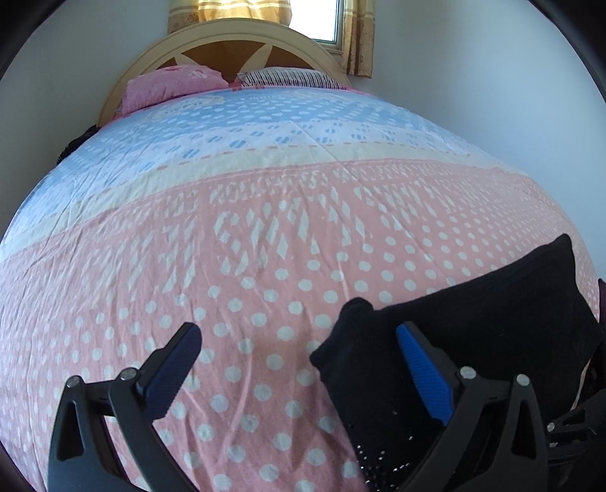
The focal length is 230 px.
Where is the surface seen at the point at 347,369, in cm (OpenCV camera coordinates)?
(2.4, 5.2, 9.7)

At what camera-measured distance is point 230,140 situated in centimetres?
33.5

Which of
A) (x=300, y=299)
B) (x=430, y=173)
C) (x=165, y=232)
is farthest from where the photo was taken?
(x=430, y=173)

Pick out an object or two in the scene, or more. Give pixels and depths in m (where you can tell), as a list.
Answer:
- window [317, 19]
- bedspread [264, 235]: 0.191 m

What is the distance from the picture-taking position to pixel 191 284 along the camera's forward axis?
0.154 meters

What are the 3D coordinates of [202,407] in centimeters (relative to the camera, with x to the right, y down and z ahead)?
(-5.0, 7.9, 9.8)

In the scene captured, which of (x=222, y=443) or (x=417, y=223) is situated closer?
(x=222, y=443)

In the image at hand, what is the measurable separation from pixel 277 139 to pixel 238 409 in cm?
37.3

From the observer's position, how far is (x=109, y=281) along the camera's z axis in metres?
0.148

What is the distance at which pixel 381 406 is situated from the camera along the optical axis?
3.36 inches

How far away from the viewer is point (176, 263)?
0.165m

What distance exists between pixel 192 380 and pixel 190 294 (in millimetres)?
61

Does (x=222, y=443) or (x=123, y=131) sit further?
(x=123, y=131)

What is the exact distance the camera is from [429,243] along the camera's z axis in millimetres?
190

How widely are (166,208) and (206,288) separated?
12.0 centimetres

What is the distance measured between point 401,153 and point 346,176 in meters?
0.173

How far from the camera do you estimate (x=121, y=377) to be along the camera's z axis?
0.196 feet

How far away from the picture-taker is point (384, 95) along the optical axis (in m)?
1.584
